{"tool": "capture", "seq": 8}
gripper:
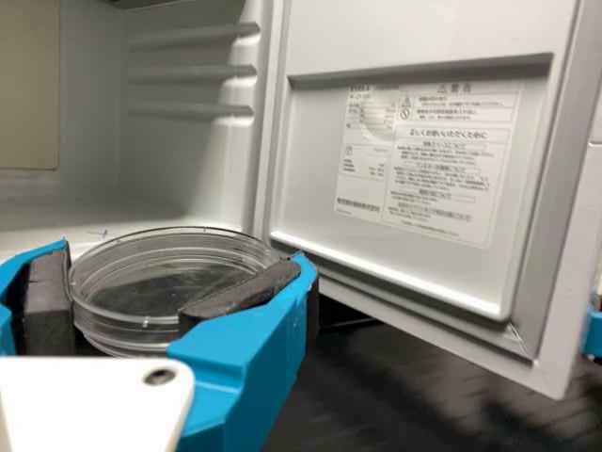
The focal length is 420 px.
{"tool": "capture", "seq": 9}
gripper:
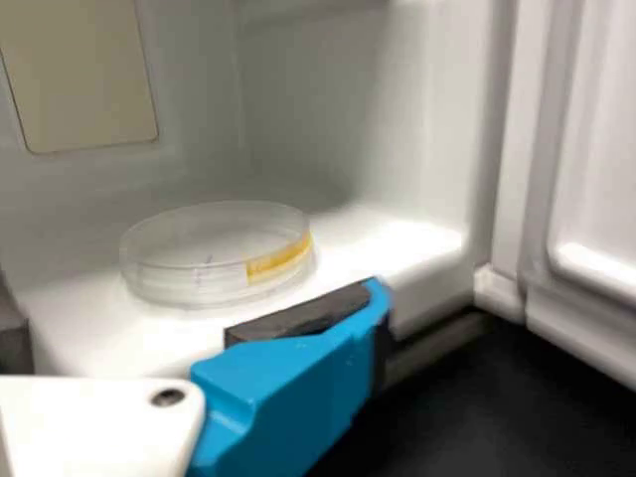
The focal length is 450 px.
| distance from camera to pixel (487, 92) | 8.5 in |
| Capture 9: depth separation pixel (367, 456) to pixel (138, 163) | 8.1 in |
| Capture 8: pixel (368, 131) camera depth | 14.2 in |
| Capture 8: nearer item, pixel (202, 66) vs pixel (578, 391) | pixel (578, 391) |
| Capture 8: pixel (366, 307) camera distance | 14.6 in |
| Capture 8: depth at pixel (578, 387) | 14.2 in |
